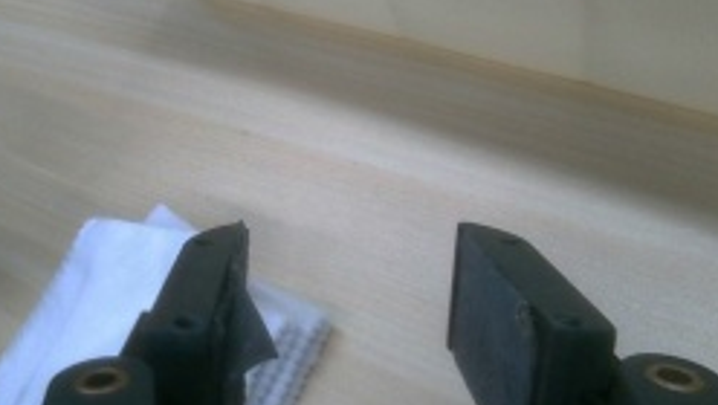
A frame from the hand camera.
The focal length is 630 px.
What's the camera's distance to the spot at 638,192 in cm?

16.8

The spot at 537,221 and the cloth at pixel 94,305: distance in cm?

12.0

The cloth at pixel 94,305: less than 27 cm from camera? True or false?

true

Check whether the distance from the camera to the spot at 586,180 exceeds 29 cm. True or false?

false

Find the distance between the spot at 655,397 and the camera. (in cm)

6.9

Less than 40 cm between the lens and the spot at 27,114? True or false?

true

